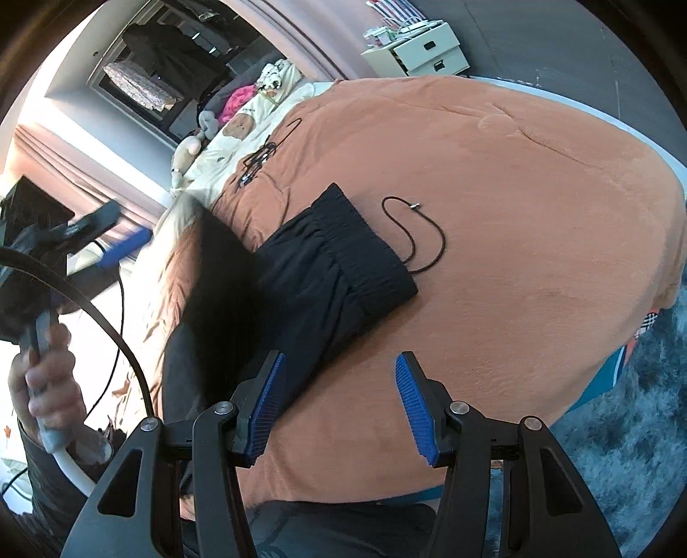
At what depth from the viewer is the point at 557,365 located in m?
0.149

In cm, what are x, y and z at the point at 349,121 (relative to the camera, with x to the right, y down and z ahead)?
(2.2, -37.9, 52.6)

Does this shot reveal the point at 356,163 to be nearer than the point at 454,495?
No

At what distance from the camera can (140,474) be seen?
0.136ft

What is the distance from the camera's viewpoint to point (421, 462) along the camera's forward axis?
0.178 meters

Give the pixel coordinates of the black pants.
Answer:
(326, 275)

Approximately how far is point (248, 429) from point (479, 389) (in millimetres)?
182

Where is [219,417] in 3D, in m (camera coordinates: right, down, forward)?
(-0.034, 0.036, 0.066)

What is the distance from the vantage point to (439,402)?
0.079 m

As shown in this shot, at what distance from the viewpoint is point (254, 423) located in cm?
6.9

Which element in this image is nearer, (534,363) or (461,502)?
(461,502)

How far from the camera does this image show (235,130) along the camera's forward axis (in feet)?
4.382

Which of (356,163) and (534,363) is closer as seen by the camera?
(534,363)

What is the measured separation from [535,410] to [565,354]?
0.049 m

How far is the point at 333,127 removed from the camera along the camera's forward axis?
21.57 inches

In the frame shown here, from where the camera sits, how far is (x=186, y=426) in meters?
0.064

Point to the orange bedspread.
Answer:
[515, 223]

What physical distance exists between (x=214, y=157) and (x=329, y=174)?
3.948ft
